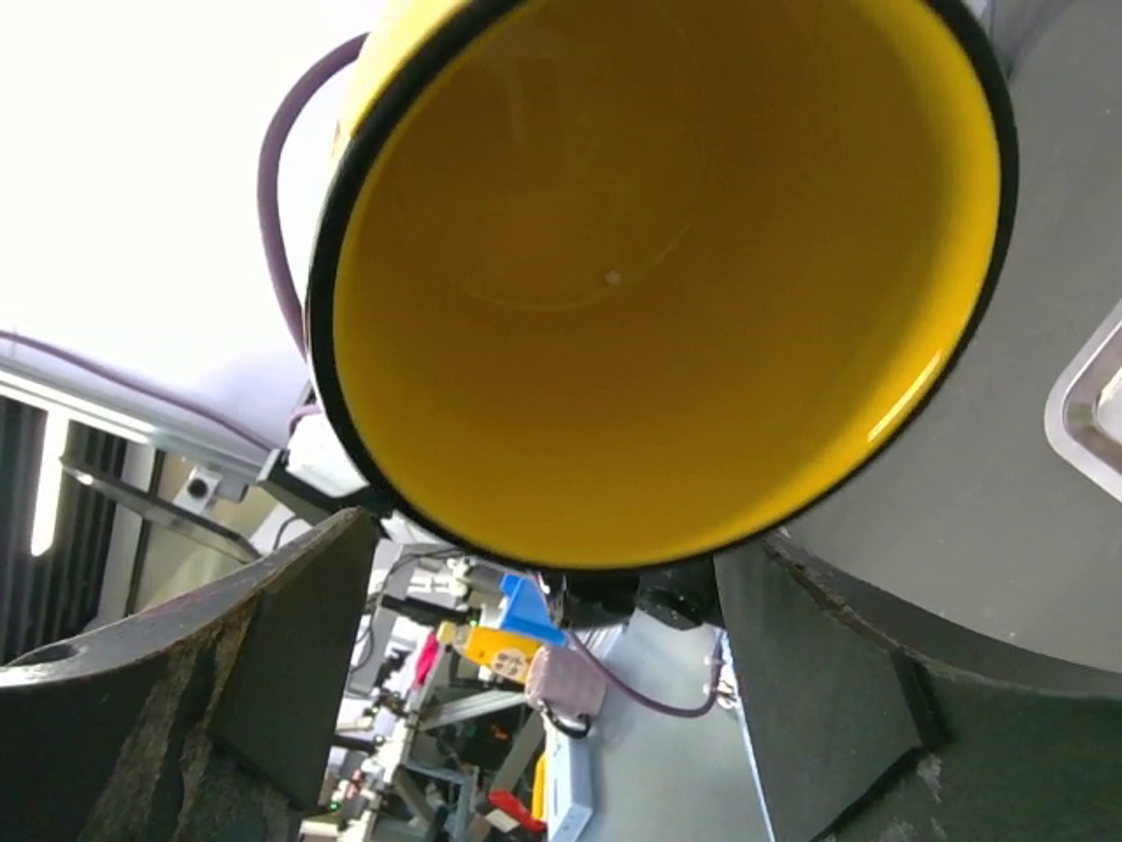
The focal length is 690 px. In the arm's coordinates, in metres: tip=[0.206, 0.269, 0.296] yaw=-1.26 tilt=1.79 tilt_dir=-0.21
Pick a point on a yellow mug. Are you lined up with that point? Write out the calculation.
Yellow mug: pixel (656, 255)
Spot straight below the gripper: right of the image
Error right in the image ≈ 0.060 m, after correcting for the viewing angle (in raw pixels, the point is left of the landing spot)
Error up in the image ≈ 0.020 m
Image right, in the arm's axes = (cos(yaw), sin(yaw)) = (cos(-1.26), sin(-1.26)) = (0.306, -0.952)
Image up, in the arm's axes = (-sin(yaw), cos(yaw)) = (0.952, 0.306)
Move = error right * image right + error up * image up = 0.060 * (0.306, -0.952) + 0.020 * (0.952, 0.306) = (0.037, -0.051) m
New position = tip + move = (0.206, 0.269) + (0.037, -0.051) = (0.243, 0.218) m
Distance to move = sqrt(0.037^2 + (-0.051)^2) = 0.063 m
Lined up (within 0.02 m)? 0.063 >= 0.02, so no
